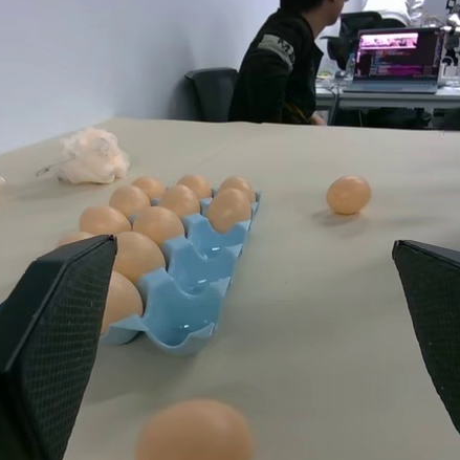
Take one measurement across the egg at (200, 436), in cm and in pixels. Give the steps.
Physical size ~ 4.6 cm
Opposite edges: (139, 436), (253, 436)
Size in pixels = 253 - 139 = 114 px
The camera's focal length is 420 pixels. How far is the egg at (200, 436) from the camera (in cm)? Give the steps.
Depth = focal length * physical size / size in pixels = 420 * 4.6 / 114 = 16.9 cm
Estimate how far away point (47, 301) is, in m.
0.067
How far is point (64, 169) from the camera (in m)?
0.572
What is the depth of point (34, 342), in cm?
6.2
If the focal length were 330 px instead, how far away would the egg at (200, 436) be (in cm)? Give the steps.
Depth = focal length * physical size / size in pixels = 330 * 4.6 / 114 = 13.3 cm
